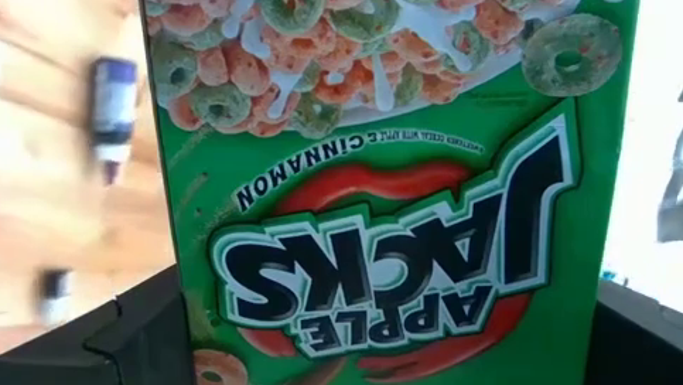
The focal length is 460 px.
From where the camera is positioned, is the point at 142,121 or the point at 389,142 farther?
the point at 142,121

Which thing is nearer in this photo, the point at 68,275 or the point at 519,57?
the point at 519,57

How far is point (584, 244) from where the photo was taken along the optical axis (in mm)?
72

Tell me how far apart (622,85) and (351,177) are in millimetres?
41

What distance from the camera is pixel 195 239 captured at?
0.072 meters

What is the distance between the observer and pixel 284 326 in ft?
0.247

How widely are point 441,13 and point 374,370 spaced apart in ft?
0.188

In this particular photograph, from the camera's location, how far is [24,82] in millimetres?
364

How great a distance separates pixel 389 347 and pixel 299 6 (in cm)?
5.5

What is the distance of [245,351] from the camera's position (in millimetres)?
77

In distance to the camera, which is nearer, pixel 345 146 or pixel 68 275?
pixel 345 146

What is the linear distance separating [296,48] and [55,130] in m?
0.415

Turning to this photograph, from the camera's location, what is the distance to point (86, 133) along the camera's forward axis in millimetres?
430

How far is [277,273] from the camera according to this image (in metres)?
0.073

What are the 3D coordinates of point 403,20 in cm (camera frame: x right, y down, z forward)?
(0.9, -2.4, 6.4)

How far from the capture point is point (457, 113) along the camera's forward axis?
6.7 centimetres

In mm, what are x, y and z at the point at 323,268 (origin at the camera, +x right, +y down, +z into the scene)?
(-3, 12, 73)

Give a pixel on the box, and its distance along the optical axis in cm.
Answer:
(383, 166), 6.9 cm
